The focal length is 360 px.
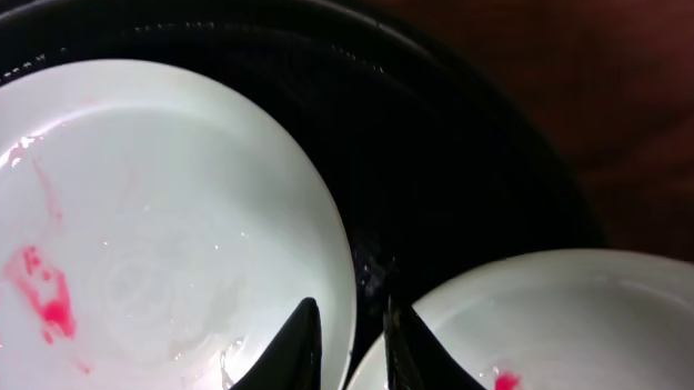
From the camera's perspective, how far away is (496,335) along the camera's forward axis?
0.420 ft

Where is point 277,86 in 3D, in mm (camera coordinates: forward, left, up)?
(160, 31, 49)

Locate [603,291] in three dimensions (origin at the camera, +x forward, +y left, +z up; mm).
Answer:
(119, -85, -32)

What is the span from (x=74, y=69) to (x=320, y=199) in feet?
0.38

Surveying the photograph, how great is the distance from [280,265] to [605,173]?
0.15 m

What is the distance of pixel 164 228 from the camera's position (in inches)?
6.06

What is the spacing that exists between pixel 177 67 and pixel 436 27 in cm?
11.7

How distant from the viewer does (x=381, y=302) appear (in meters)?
0.15

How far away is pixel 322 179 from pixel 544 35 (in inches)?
4.74

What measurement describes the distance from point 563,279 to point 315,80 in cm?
12.4

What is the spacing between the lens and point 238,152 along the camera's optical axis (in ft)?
0.51

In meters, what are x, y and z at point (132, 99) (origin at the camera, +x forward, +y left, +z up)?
(0.154, 0.093, 0.041)

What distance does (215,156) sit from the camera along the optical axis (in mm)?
155

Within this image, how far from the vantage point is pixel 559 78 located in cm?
16.2

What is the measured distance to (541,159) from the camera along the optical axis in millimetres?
150

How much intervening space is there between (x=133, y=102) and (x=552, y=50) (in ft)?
0.62

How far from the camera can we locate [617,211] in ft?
0.52

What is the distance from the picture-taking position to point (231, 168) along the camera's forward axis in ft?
0.51
